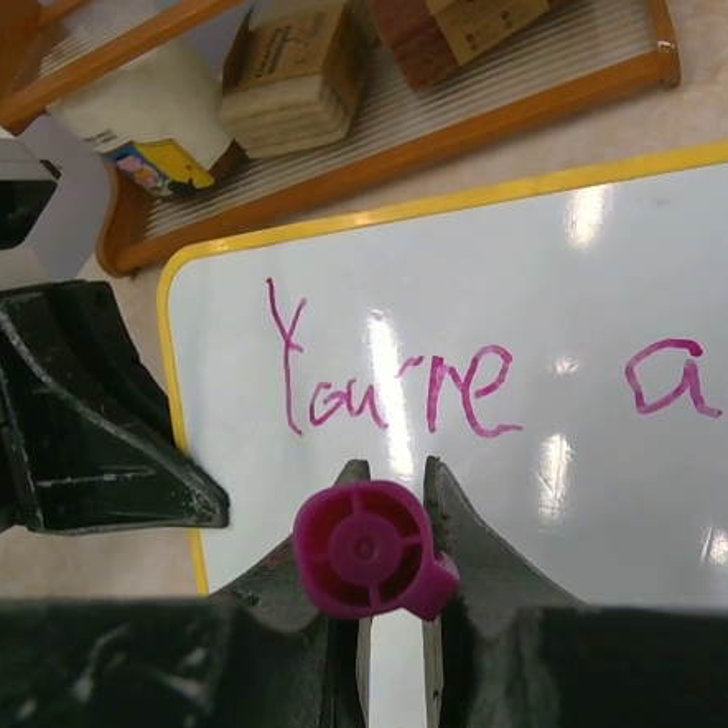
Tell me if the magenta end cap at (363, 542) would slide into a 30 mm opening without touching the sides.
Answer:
Yes
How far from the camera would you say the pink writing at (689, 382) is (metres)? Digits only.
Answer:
0.173
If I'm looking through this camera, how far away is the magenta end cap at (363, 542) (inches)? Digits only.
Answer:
3.1
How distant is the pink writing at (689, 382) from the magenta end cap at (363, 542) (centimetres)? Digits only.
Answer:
12.5
